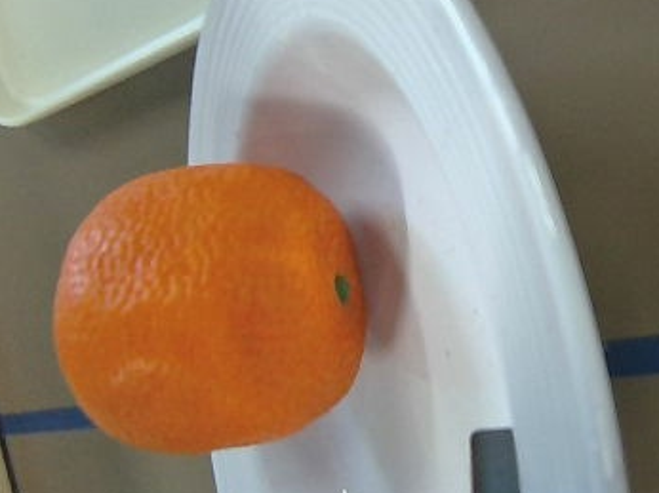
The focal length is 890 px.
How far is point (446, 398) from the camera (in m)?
0.177
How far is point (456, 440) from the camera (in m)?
0.177
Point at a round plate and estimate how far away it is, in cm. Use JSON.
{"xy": [351, 73], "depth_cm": 16.9}
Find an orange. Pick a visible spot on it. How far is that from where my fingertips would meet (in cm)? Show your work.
Where the fingertips would meet: at (524, 488), depth ≈ 16.0 cm
Orange: at (212, 313), depth ≈ 16.4 cm
Forward = object depth - fingertip depth = 16.4 - 16.0 = 0.4 cm
Right of the fingertips ≈ -5.7 cm
Down from the fingertips ≈ -3.1 cm
Distance = sqrt(forward^2 + right^2 + down^2) = sqrt(0.4^2 + (-5.7)^2 + (-3.1)^2) = 6.5 cm
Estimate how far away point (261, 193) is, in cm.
18.5
